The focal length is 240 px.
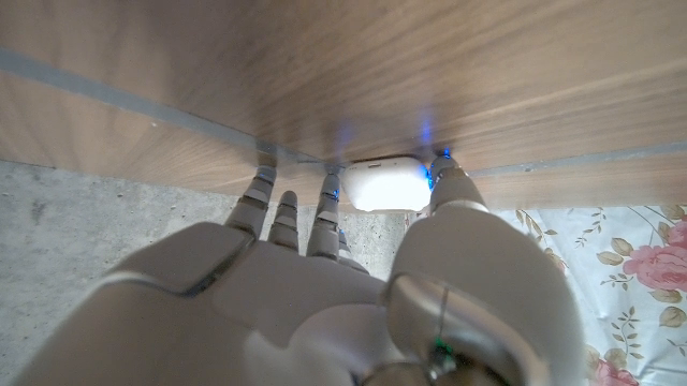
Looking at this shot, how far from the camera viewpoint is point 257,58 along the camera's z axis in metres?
0.069

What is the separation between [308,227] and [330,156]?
1.021 feet

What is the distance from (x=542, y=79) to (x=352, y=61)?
5.9 centimetres

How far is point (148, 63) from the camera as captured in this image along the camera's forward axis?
0.074m

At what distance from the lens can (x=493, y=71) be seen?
0.071m

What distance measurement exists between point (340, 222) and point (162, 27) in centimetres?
46.6

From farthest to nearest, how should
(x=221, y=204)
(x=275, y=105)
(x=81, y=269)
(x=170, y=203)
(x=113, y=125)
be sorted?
(x=221, y=204), (x=170, y=203), (x=81, y=269), (x=113, y=125), (x=275, y=105)

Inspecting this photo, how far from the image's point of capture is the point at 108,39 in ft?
0.213

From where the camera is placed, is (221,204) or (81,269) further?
(221,204)

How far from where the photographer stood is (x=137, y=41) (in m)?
0.065

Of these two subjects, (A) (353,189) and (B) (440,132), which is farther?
(A) (353,189)

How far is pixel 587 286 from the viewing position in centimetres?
33.1

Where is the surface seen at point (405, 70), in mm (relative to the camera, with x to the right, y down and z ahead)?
(17, -36, 72)

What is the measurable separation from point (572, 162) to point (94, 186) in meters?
0.408

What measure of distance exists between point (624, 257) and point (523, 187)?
0.235 m

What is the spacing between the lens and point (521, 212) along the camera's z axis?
376mm

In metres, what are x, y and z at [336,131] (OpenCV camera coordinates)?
(-0.005, -0.031, 0.116)

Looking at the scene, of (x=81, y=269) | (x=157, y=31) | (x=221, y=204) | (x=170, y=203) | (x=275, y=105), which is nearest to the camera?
(x=157, y=31)

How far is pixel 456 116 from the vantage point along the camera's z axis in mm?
97

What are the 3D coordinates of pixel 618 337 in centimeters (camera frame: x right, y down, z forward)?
(35.4, 16.4, 31.1)

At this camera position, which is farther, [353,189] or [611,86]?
[353,189]

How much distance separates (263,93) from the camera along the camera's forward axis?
8.7 cm

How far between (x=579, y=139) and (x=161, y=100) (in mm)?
187
